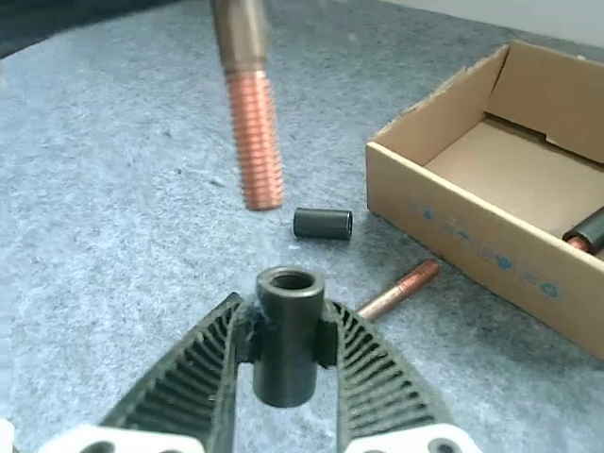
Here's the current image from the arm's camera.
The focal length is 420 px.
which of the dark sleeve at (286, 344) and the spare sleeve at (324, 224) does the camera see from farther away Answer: spare sleeve
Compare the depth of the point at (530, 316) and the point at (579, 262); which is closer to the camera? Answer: point at (579, 262)
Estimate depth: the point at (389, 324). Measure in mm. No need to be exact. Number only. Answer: 219
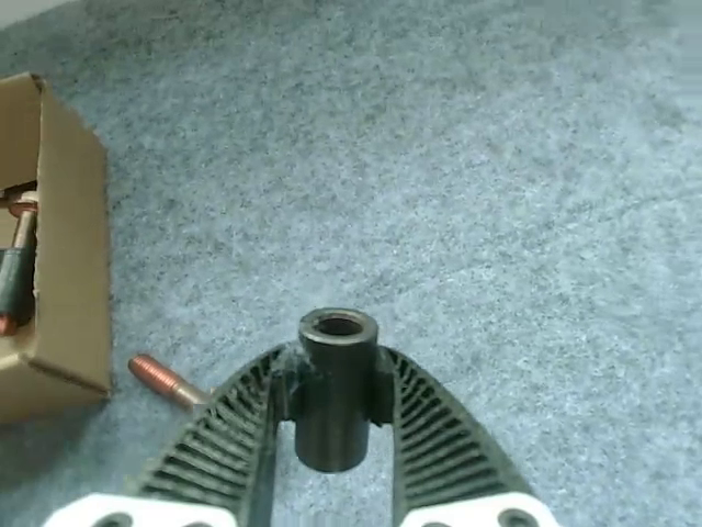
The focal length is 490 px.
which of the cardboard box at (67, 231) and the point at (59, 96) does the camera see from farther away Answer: point at (59, 96)
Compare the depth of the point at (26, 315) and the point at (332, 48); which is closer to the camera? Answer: point at (26, 315)
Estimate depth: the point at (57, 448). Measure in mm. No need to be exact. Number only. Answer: 203
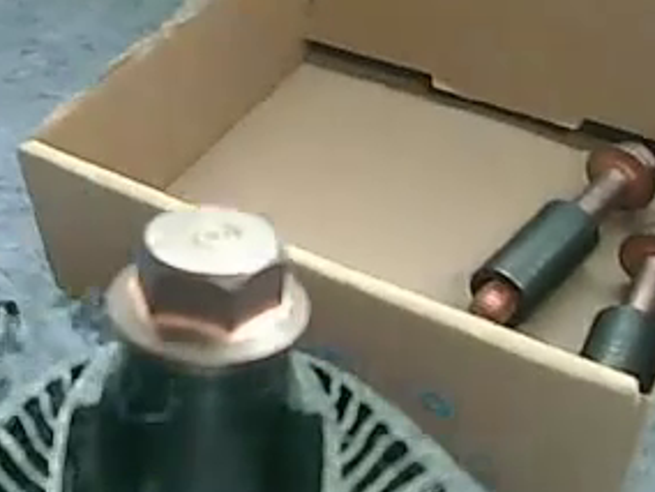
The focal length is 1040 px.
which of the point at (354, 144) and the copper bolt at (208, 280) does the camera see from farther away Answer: point at (354, 144)
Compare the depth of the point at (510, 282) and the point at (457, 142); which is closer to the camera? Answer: point at (510, 282)
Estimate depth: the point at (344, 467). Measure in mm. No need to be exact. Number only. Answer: 105
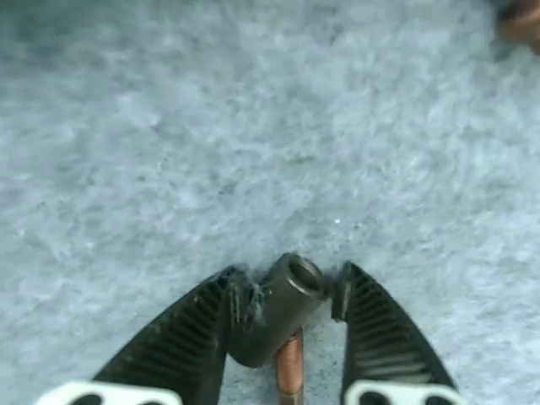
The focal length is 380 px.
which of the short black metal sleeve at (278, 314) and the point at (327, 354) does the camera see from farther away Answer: point at (327, 354)
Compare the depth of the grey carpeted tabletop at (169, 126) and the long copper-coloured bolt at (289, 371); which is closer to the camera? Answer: grey carpeted tabletop
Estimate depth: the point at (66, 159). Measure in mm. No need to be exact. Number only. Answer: 94
